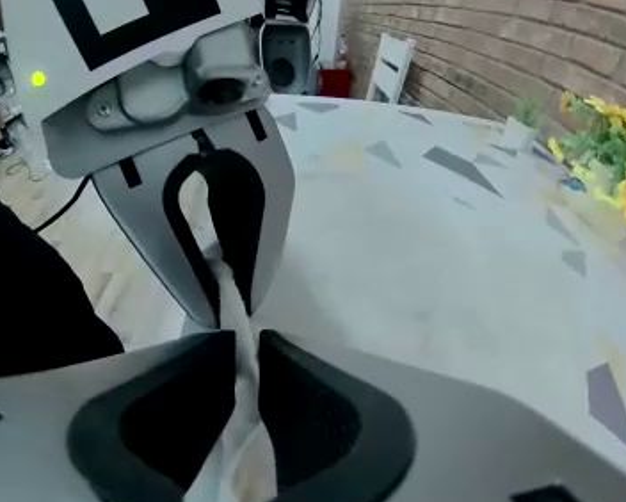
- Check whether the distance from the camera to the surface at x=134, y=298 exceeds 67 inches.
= no
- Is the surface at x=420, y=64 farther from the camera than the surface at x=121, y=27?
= yes
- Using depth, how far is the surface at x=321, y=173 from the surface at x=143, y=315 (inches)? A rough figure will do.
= 35
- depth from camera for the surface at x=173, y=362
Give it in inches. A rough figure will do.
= 3
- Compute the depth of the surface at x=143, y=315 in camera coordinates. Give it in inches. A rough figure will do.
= 33
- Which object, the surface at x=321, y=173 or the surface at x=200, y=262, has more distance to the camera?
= surface at x=321, y=173
